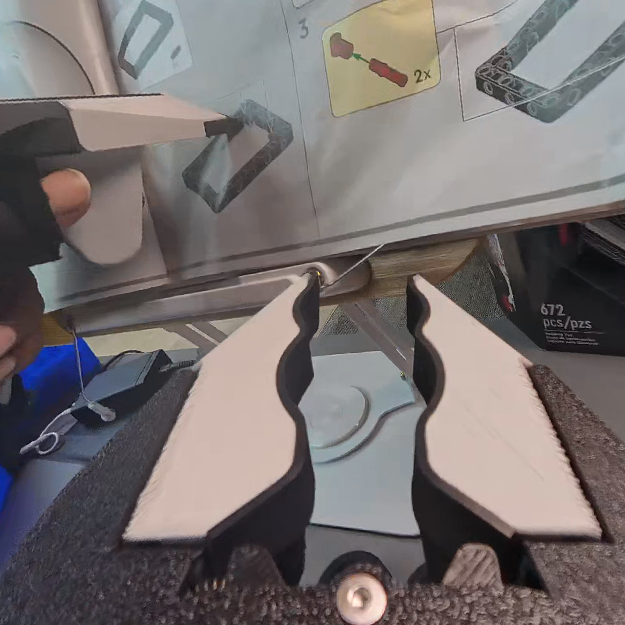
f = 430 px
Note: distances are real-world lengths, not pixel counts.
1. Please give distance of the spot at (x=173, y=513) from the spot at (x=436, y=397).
~50 millimetres.
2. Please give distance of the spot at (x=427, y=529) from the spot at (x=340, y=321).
~461 millimetres.
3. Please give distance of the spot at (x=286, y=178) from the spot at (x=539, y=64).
~102 millimetres.
